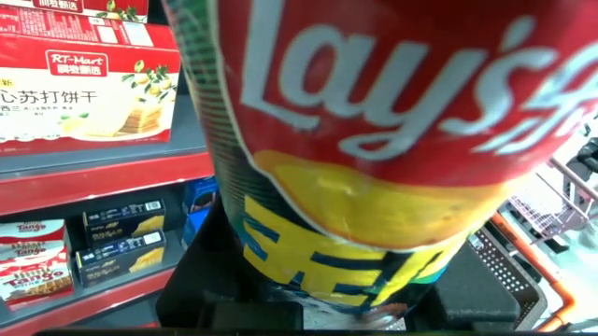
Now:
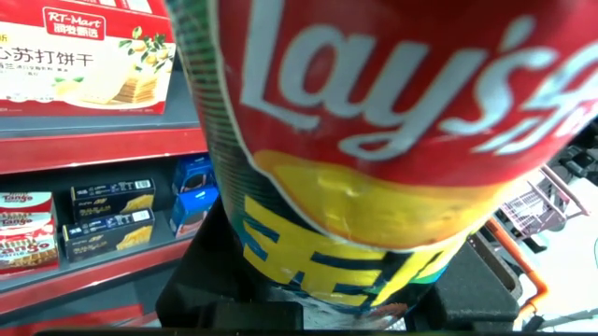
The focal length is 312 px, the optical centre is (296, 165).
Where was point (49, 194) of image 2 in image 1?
[61, 221]
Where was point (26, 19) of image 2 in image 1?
[30, 62]
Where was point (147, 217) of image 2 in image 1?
[158, 239]
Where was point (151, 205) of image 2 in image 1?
[162, 226]
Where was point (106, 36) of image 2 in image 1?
[108, 72]
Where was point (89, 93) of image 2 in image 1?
[94, 128]
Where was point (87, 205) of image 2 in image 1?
[99, 230]
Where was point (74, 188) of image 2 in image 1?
[86, 213]
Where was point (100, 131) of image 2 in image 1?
[107, 163]
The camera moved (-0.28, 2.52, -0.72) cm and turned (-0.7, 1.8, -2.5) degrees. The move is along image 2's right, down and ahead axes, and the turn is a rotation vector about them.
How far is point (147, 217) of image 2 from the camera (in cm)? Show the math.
Same point in image 1: (158, 239)
Lens distortion: small
Corrected for the turn = (158, 239) rotated by (0.7, -1.8, 2.5) degrees = (143, 230)
Disparity in y = 230 − 217 = 13 px
Pixels from centre = 230 − 165 = 65 px
Depth = (focal length × move down − pixels from centre × move ahead) ÷ disparity = (312 × 2.52 − 65 × (-0.72)) ÷ 13 = (786.24 − (-46.8)) ÷ 13 = 833.04 ÷ 13 = 64.1 cm
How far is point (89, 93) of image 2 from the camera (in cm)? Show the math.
Same point in image 1: (94, 128)
Lens distortion: small
Corrected for the turn = (94, 128) rotated by (0.7, -1.8, 2.5) degrees = (81, 114)
Disparity in y = 114 − 93 = 21 px
Pixels from centre = 114 − 165 = -51 px
Depth = (focal length × move down − pixels from centre × move ahead) ÷ disparity = (312 × 2.52 − (-51) × (-0.72)) ÷ 21 = (786.24 − 36.72) ÷ 21 = 749.52 ÷ 21 = 35.7 cm
